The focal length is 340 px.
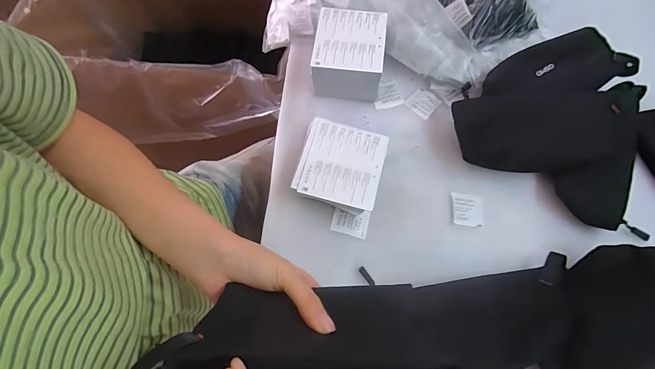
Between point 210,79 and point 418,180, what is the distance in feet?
1.610

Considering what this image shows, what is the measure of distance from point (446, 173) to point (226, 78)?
0.491 metres

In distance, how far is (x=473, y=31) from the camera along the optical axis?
44.5 cm

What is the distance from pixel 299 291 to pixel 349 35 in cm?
33.3

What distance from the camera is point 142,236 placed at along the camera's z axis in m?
0.297

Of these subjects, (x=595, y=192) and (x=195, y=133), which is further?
(x=195, y=133)

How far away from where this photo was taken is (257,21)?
1.159 m

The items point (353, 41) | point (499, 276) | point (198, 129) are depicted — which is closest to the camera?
point (499, 276)

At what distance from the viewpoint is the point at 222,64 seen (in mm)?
701

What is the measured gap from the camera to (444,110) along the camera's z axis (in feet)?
1.548

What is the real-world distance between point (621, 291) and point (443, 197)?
0.673ft

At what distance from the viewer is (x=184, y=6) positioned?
3.725 ft

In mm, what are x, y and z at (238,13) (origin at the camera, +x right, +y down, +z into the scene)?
(-302, -577, 1149)

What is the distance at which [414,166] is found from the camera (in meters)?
0.446

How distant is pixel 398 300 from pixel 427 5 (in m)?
0.388

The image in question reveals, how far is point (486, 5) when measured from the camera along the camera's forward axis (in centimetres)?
44.6

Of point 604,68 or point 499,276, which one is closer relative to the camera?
point 499,276

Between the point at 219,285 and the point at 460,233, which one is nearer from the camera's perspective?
the point at 219,285

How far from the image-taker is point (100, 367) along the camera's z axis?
0.249m

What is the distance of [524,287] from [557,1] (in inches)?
35.37

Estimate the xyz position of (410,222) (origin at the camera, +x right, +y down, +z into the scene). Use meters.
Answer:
(0.103, 0.046, 0.418)

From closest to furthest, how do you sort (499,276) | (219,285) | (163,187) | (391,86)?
(219,285), (163,187), (499,276), (391,86)

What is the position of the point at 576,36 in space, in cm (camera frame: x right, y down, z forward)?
(32.2, -19.1, 43.8)
